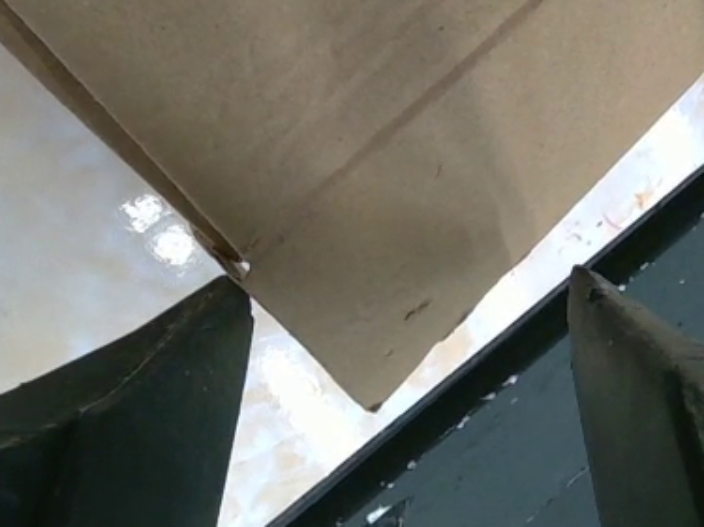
Query: How much further from the camera does the spot at (x=644, y=83) appear to be than the spot at (x=333, y=8)? Answer in a sentence.
Result: My estimate is 3.8 cm.
Query: How far does the camera sit from the spot at (x=537, y=4)? Tell me briefly.
Result: Looks like 13.7 cm.
Query: the depth at the spot at (x=642, y=505)? Answer in a sentence.
Result: It's about 10.1 cm away.
Query: Between the spot at (x=419, y=14) and the spot at (x=147, y=357), which is at greater depth? Answer in a sentence.
Result: The spot at (x=419, y=14) is the farther one.
